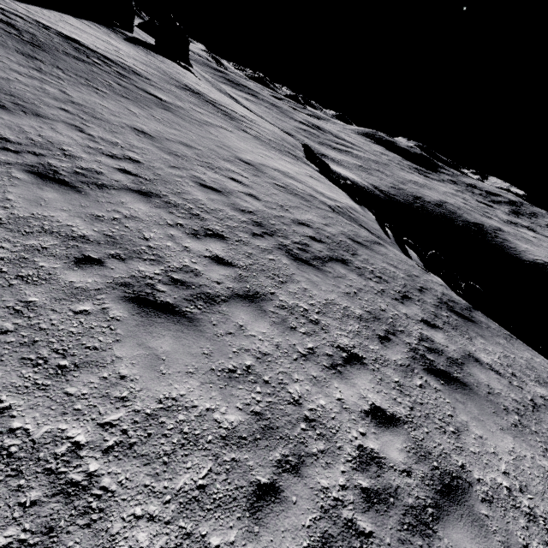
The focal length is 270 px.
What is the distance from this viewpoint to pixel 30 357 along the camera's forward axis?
9.82ft

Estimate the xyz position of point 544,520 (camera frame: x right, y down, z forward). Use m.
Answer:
(3.89, 3.54, 3.94)

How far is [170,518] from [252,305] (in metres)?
3.18

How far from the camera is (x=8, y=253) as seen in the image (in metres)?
3.92

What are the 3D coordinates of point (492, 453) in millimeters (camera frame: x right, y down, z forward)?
(3655, 2997, 4578)

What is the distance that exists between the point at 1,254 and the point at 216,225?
409 cm

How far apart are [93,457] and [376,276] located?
798 centimetres

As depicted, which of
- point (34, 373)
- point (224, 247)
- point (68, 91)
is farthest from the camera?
point (68, 91)

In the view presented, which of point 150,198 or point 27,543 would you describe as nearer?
point 27,543

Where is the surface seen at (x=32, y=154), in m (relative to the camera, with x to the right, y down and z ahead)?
(-5.53, -2.73, 6.27)

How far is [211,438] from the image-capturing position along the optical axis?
3.07m

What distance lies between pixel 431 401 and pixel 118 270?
235 inches

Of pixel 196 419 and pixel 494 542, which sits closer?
pixel 196 419

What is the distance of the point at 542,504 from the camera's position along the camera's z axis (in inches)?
163

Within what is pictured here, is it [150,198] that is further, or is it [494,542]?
[150,198]

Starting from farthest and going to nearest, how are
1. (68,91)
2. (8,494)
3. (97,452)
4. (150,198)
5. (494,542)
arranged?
(68,91)
(150,198)
(494,542)
(97,452)
(8,494)

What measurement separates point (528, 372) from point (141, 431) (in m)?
9.82

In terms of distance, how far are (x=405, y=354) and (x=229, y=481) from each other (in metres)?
4.50

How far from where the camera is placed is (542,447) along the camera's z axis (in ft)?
17.1

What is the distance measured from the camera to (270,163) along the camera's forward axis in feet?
50.9

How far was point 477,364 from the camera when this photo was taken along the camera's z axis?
22.1ft

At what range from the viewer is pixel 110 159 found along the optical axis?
7695mm

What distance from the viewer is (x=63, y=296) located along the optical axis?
3732 millimetres
